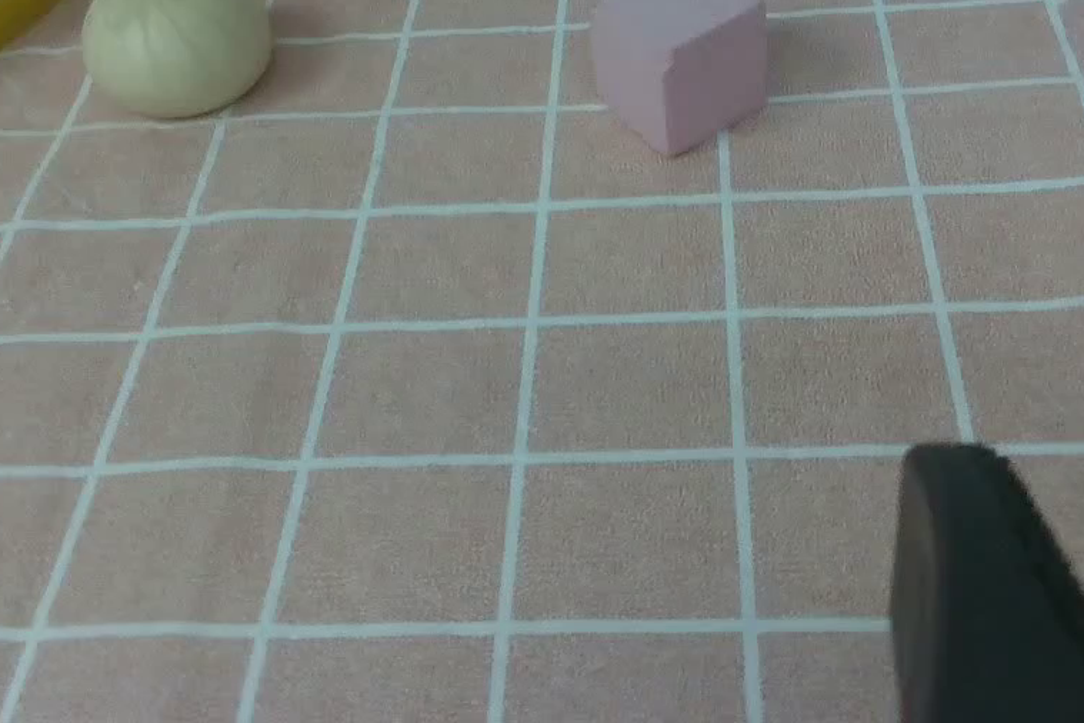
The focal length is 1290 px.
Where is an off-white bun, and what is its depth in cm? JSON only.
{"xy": [176, 36], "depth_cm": 36.9}
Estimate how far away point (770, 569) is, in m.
0.261
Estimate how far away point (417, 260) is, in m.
0.333
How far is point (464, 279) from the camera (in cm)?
32.6
